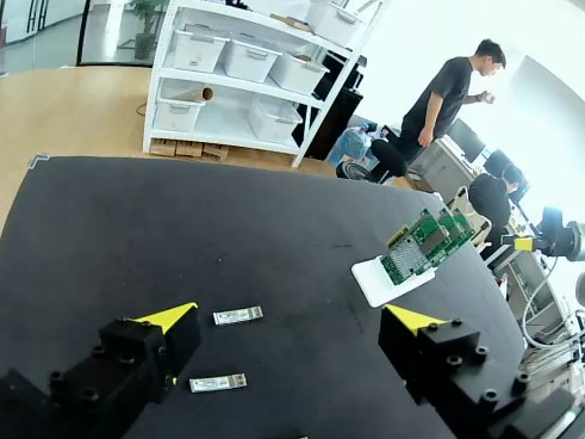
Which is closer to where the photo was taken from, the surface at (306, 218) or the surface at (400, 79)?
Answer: the surface at (306, 218)
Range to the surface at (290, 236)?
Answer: 39.0 cm
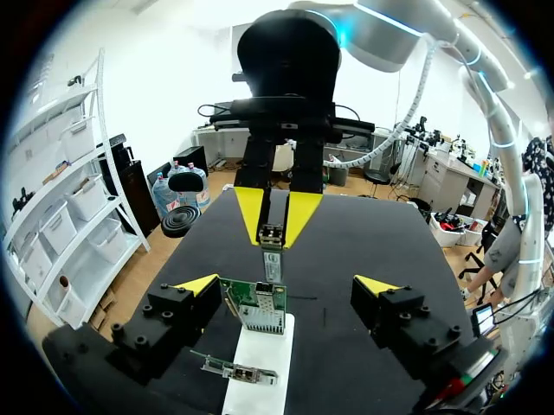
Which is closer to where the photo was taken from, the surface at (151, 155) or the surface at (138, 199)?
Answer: the surface at (138, 199)
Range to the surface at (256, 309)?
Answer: 17.7 cm
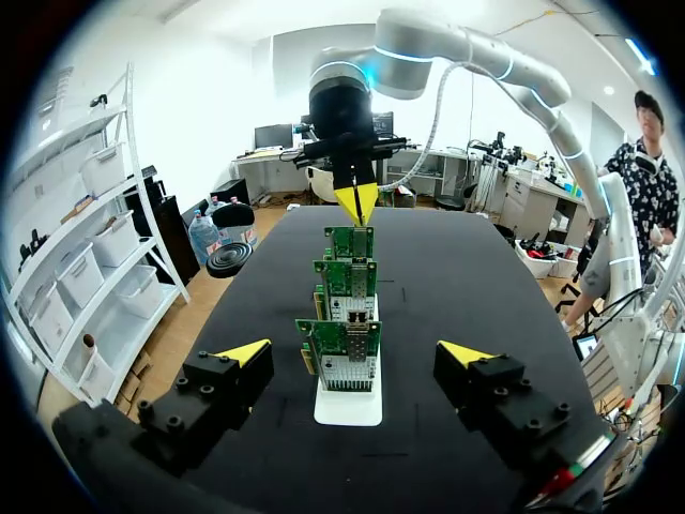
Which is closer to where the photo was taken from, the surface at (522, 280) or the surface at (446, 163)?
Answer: the surface at (522, 280)
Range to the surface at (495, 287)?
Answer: 40.0 cm
